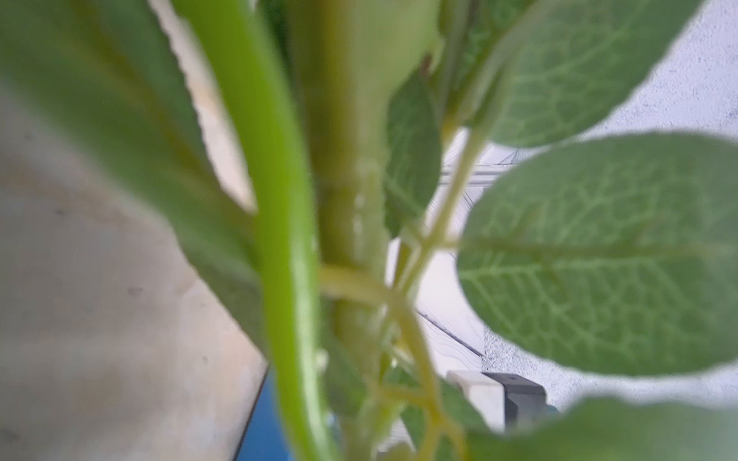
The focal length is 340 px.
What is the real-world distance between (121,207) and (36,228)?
20 millimetres

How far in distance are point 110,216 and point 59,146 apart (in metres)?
0.017

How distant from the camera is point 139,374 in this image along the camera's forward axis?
0.083 metres

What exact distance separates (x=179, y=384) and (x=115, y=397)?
0.084 ft

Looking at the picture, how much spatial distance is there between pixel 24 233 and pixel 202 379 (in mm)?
75

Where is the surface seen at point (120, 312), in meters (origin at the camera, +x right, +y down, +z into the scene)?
(-0.061, 0.019, 0.076)

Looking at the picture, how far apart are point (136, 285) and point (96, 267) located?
1.3cm

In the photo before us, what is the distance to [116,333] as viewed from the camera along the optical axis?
0.075m

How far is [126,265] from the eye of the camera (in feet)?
0.256

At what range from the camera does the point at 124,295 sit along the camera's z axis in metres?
0.078

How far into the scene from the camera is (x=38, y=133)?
0.190 feet

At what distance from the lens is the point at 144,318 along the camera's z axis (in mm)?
84

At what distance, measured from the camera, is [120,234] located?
0.076 metres

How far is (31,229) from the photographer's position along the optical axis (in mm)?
56

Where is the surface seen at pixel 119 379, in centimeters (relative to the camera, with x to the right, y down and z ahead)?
(-6.2, 3.5, 7.6)

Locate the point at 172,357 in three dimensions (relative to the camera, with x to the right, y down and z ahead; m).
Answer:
(-0.060, 0.036, 0.096)

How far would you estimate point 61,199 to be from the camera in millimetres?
62

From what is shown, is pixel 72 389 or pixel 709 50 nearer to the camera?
pixel 72 389
